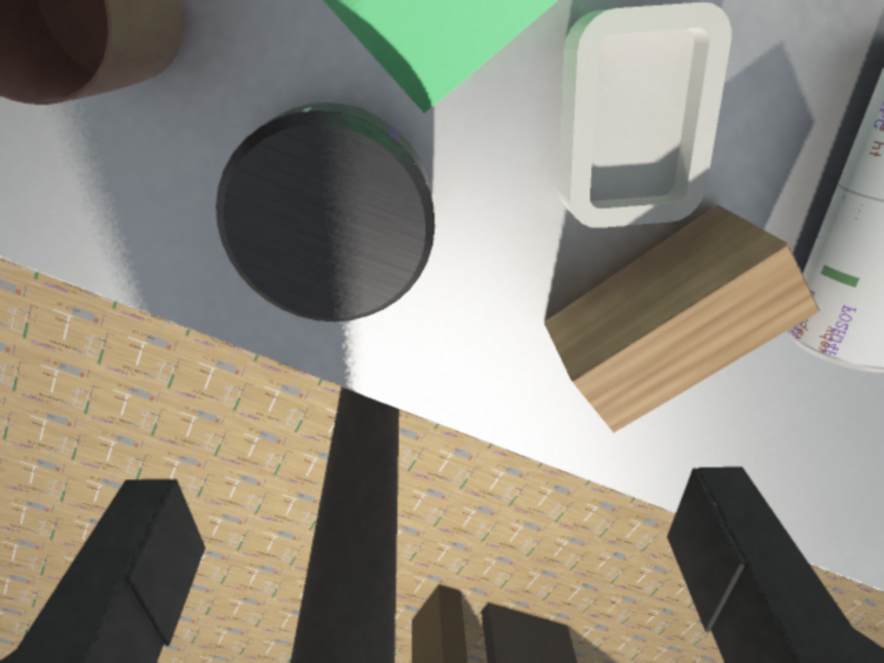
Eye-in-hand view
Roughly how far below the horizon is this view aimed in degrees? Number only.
61
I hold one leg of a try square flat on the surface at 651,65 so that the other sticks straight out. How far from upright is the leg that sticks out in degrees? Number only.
0
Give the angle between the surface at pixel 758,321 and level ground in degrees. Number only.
0
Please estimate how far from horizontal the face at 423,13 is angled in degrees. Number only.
39
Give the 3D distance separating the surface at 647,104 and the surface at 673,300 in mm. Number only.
80
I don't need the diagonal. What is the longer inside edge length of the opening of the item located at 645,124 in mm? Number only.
65
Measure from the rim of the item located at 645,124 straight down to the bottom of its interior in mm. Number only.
12
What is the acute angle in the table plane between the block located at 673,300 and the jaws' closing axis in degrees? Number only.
37
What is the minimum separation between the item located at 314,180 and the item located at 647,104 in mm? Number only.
57
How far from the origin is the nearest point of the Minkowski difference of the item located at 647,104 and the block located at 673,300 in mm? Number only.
15
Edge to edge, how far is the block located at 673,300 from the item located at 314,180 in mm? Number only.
73
